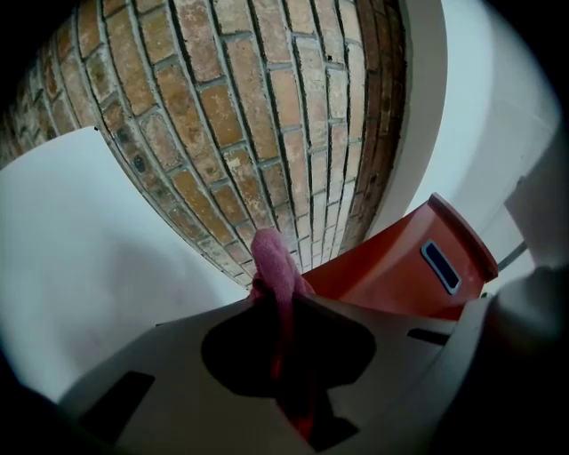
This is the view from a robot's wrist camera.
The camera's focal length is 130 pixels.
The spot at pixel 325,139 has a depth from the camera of 0.264 metres.
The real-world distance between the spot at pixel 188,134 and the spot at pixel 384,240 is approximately 0.340 metres.
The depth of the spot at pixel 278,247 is 0.105 metres.
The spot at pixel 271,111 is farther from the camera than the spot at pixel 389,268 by 0.066 metres.
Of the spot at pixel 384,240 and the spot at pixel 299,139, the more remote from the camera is the spot at pixel 299,139.
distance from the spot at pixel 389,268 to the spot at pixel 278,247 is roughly 0.131 metres
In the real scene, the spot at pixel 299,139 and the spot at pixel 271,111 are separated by 0.080 metres, point to point.
